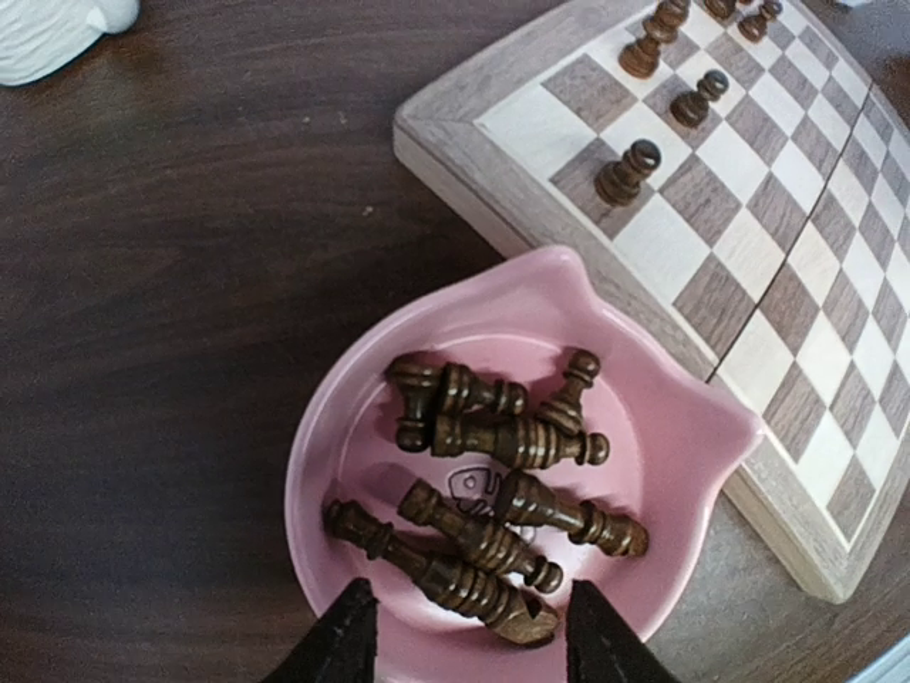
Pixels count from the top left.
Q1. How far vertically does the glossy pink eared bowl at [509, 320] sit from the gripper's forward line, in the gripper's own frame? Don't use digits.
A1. Three centimetres up.

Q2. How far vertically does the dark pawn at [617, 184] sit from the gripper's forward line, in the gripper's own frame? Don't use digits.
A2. Eight centimetres up.

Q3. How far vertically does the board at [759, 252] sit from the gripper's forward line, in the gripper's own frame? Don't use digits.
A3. Six centimetres up.

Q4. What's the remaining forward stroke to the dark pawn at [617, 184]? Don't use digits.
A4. Nine centimetres.

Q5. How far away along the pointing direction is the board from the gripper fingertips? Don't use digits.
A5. Ten centimetres.

